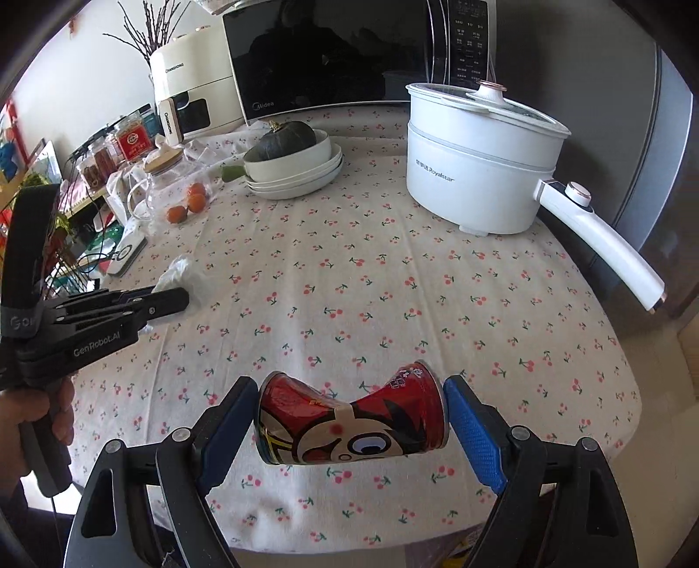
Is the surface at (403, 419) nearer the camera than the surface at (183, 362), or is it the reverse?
The surface at (403, 419)
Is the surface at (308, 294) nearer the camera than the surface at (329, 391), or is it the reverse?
The surface at (329, 391)
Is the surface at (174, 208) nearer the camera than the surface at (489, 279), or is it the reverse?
The surface at (489, 279)
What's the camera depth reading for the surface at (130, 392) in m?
Roughly 0.225 metres
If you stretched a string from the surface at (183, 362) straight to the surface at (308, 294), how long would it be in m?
Roughly 0.159 metres
